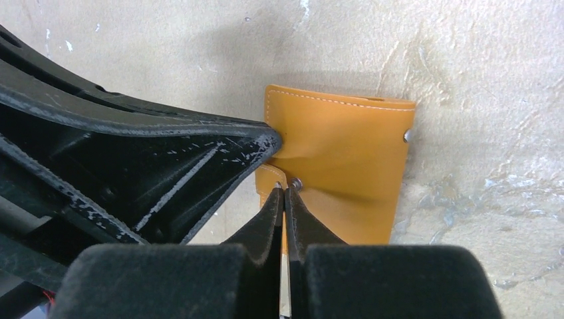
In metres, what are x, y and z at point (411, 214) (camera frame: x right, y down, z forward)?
(0.070, 0.028, 0.163)

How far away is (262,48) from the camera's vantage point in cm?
15.8

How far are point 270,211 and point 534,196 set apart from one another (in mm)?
127

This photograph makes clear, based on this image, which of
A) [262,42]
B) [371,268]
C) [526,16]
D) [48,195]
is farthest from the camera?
[262,42]

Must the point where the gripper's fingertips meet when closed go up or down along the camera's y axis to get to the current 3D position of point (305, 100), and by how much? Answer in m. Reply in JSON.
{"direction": "up", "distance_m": 0.047}

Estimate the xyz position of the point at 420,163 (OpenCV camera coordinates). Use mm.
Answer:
(69, 0, 150)

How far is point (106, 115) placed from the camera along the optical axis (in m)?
0.098

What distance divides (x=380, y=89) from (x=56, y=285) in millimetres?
154

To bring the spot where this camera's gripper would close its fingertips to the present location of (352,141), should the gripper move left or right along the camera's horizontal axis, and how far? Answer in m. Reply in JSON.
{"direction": "right", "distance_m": 0.033}

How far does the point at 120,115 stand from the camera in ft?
0.338

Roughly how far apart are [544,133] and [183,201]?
16.3 cm

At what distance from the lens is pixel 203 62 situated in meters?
0.175

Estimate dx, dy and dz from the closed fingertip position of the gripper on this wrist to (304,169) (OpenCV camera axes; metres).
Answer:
(0.011, -0.012, 0.010)

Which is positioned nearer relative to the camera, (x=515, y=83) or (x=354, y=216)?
(x=515, y=83)

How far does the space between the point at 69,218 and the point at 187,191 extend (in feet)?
0.149

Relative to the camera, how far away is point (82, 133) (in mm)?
94

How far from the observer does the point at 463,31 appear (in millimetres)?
121

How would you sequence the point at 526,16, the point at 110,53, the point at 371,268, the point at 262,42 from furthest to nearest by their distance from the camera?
the point at 110,53 → the point at 262,42 → the point at 526,16 → the point at 371,268

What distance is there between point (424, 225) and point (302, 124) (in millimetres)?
90

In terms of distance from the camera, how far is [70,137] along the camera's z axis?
0.092m

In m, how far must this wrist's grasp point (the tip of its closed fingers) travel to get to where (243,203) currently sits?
0.068

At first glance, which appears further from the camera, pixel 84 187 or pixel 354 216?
pixel 354 216

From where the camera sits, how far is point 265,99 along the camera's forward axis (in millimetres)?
157

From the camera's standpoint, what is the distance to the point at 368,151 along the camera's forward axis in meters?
0.141

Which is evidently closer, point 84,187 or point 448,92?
point 84,187

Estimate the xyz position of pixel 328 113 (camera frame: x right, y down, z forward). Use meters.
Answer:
(0.020, -0.025, 0.141)

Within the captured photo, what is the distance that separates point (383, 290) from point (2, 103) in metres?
0.101
